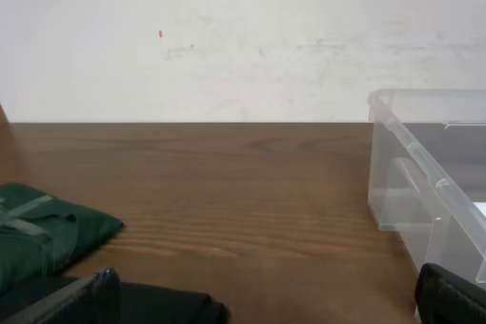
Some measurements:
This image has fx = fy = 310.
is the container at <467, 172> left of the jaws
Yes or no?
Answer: no
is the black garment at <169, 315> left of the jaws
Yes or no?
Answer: yes
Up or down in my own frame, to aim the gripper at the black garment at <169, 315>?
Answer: For pointing at the black garment at <169, 315>, the required vertical shift in gripper coordinates is down.
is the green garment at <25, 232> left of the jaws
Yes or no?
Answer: yes
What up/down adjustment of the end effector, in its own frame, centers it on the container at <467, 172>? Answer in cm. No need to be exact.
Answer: The up/down offset of the container at <467, 172> from the tool axis, in the gripper's frame, is 9 cm down.
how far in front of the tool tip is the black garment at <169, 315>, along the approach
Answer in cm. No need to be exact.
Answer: 8 cm ahead.
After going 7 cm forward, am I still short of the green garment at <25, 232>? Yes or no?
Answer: yes
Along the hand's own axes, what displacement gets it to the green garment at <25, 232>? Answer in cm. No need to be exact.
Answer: Move 23 cm to the left, 11 cm down and 17 cm forward.
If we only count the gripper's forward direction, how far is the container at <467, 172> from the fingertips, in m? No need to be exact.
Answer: It's 0.27 m.
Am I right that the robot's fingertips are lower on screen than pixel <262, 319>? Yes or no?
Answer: No.
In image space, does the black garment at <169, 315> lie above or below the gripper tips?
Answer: The black garment at <169, 315> appears below the gripper tips in the image.
